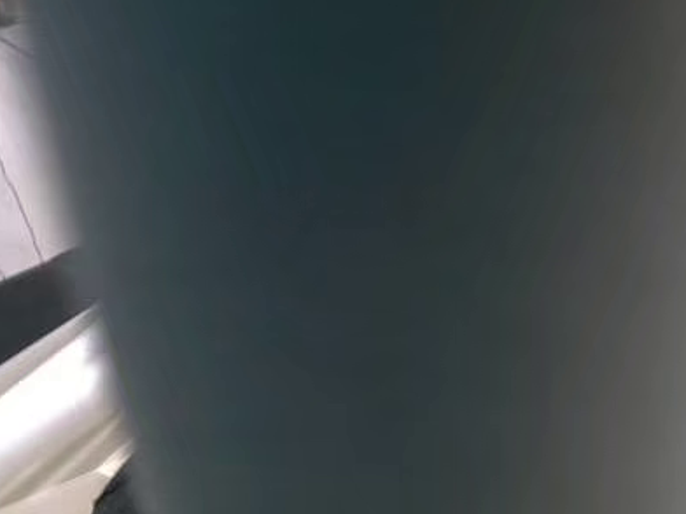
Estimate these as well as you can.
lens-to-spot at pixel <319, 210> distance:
0.049 metres
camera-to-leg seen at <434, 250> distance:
0.049 metres
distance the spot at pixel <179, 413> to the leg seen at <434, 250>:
0.026 metres
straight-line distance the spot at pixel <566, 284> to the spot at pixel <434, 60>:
0.018 metres
